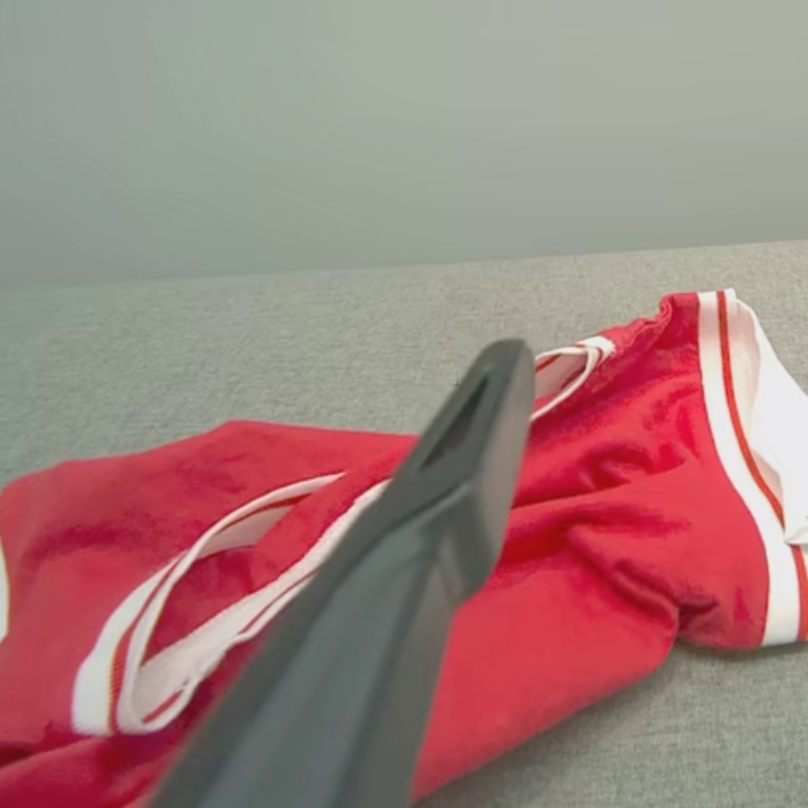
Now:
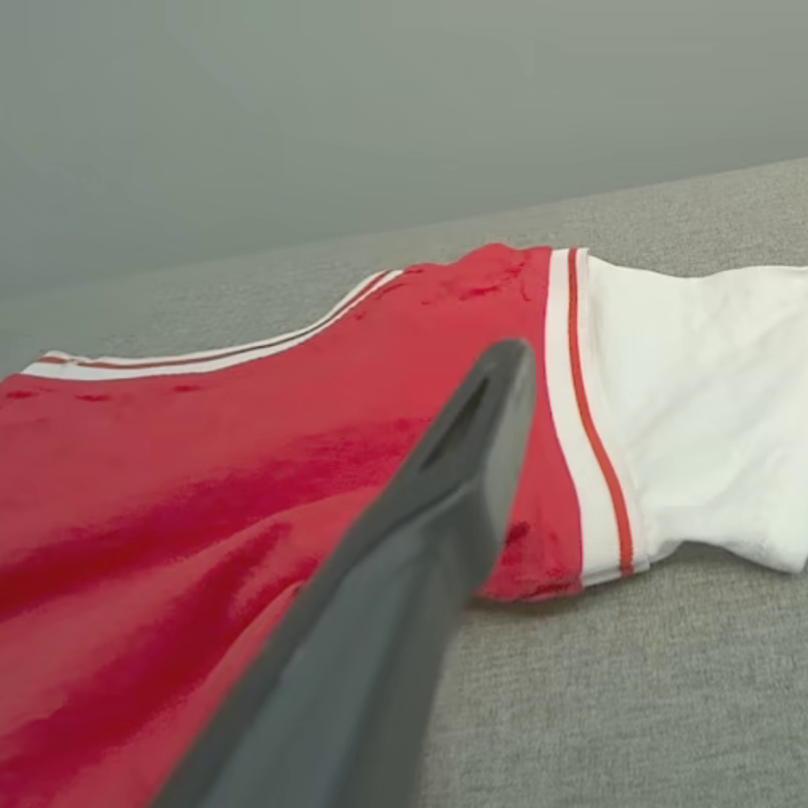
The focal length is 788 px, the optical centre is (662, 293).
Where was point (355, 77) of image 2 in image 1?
[368, 123]
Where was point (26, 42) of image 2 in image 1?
[61, 54]
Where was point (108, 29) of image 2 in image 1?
[142, 52]
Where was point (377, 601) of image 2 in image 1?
on the gripper
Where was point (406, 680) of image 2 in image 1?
on the gripper
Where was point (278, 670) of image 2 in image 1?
on the gripper
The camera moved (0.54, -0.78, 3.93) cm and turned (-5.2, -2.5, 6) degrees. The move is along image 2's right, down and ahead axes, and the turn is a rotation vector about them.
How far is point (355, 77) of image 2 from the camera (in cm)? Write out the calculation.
Same point in image 1: (368, 123)
Lens distortion: small
Corrected for the turn = (368, 123) rotated by (5.2, 2.5, -6) degrees = (381, 80)
Disparity in x = 381 - 355 = 26 px
Pixels from centre = 381 - 662 = -281 px
Depth = (focal length * move right - pixels from centre * move ahead) / disparity = (788 * 0.54 - (-281) * 3.93) / 26 = (425.52 - (-1104.33)) / 26 = 1529.85 / 26 = 58.8 cm
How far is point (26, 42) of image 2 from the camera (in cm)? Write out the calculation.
Same point in image 1: (61, 54)
Lens distortion: too large to triangulate
Depth ~ 56.4 cm
